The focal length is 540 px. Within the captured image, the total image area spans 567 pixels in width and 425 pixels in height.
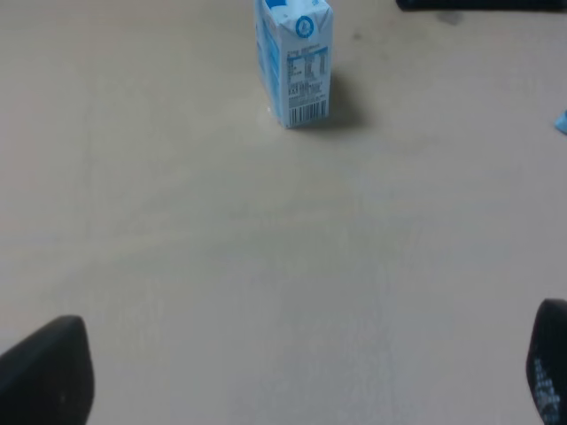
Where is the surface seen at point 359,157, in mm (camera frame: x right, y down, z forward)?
(57, -39, 402)

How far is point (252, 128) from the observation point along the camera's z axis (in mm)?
419

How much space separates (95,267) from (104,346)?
0.055m

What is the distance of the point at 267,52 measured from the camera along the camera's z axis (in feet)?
1.316

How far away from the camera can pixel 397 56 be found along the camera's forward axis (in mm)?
460

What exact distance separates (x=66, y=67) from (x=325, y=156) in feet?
0.772

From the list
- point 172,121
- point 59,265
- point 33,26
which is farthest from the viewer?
point 33,26

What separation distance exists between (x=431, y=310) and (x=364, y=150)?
13.2 centimetres

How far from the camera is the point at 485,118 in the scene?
0.420m

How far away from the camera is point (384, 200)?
380 mm

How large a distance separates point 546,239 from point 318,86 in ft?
0.621

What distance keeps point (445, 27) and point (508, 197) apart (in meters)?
0.183

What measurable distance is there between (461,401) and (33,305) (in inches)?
10.39

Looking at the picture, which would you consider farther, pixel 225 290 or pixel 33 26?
pixel 33 26

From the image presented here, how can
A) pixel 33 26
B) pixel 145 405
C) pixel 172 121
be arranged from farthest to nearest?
pixel 33 26 > pixel 172 121 > pixel 145 405

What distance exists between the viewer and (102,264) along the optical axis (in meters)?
0.357

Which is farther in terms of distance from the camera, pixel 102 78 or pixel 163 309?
pixel 102 78

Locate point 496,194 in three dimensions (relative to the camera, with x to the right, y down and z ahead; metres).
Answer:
(0.150, -0.011, 0.382)

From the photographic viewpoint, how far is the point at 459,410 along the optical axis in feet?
0.994

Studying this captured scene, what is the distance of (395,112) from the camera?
42.5 cm

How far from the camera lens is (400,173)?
0.393 m

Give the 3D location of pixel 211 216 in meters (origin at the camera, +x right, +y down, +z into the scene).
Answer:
(-0.050, 0.005, 0.376)
